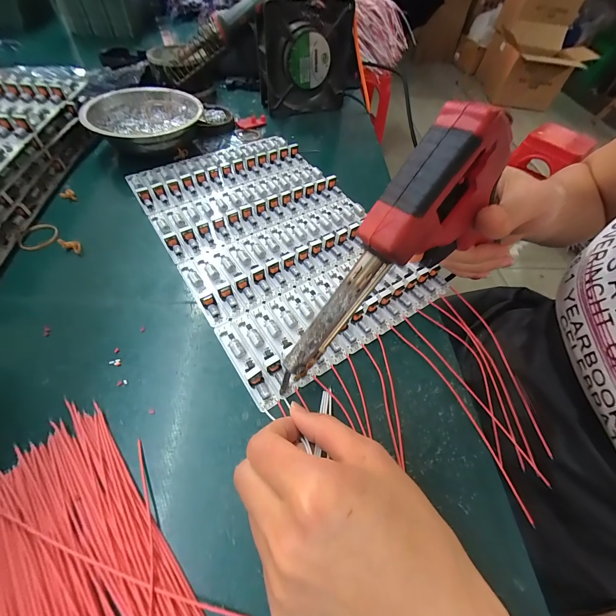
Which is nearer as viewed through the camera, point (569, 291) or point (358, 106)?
point (569, 291)

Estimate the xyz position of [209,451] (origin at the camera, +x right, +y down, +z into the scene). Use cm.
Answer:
(-6.0, 8.8, 17.7)

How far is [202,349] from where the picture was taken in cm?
21.4

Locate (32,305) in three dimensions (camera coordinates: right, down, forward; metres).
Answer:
(-0.214, -0.002, 0.225)

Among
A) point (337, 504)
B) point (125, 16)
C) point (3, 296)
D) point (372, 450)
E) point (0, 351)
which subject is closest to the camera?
point (337, 504)

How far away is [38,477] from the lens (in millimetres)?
159

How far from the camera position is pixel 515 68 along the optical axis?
1980 millimetres

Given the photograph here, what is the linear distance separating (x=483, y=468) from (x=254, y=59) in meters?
0.618

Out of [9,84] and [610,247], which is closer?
[610,247]

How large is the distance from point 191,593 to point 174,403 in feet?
0.316

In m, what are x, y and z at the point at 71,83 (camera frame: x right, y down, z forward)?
(-0.281, -0.267, 0.344)

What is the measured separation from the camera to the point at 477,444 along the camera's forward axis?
187 mm

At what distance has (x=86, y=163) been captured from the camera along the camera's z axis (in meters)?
0.337

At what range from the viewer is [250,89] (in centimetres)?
47.6

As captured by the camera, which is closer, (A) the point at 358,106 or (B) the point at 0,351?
(B) the point at 0,351

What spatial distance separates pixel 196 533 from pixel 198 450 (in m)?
0.041

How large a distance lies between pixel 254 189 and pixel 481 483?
0.319m

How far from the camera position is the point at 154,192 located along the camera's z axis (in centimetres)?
29.7

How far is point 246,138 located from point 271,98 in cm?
8.2

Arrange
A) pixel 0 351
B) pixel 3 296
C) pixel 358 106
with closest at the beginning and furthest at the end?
pixel 0 351, pixel 3 296, pixel 358 106

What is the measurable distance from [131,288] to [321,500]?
0.216 meters

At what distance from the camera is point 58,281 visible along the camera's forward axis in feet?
0.778

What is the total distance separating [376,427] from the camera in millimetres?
190
